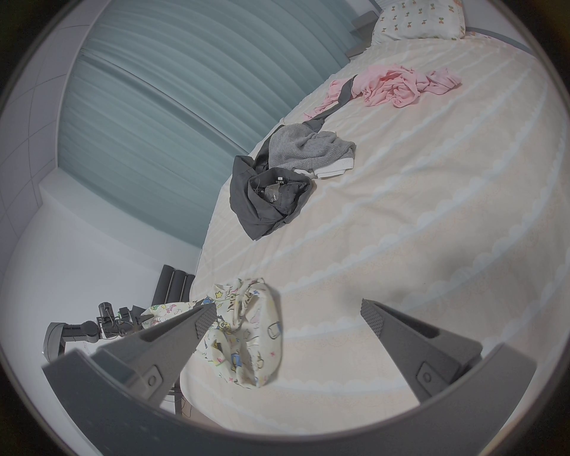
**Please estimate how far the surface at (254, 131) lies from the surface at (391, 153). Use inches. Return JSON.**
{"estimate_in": 53.6}

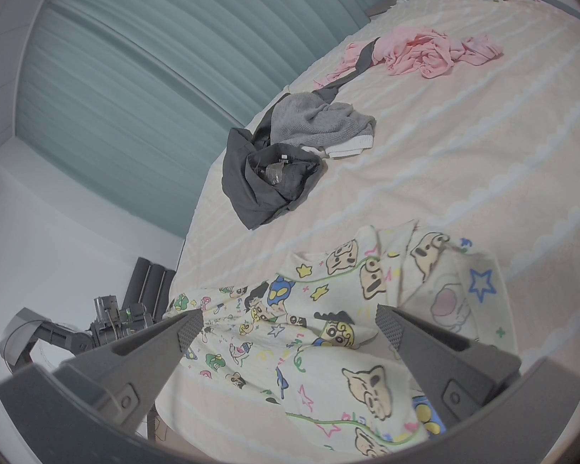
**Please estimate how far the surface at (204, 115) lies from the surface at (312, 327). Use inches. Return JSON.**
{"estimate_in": 62.6}

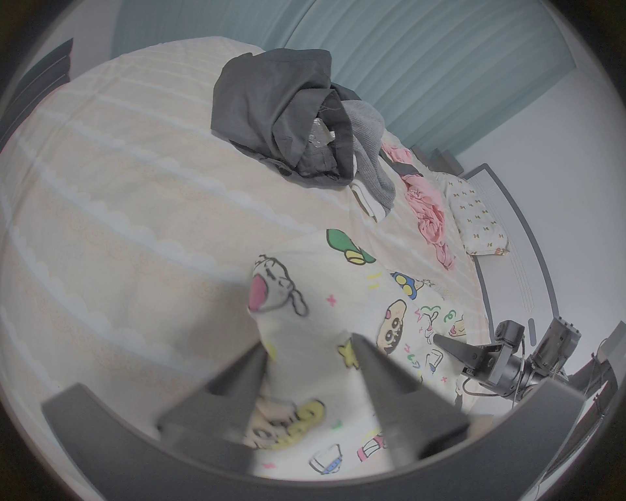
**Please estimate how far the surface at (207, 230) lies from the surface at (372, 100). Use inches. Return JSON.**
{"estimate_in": 58.1}

